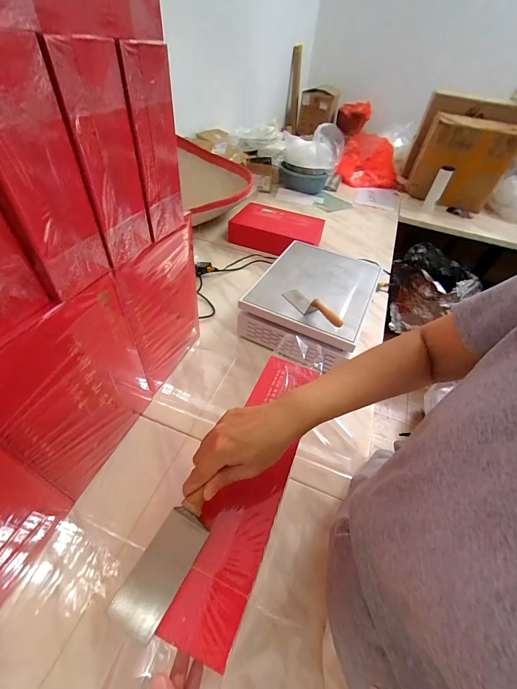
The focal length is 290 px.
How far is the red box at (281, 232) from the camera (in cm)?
124.6
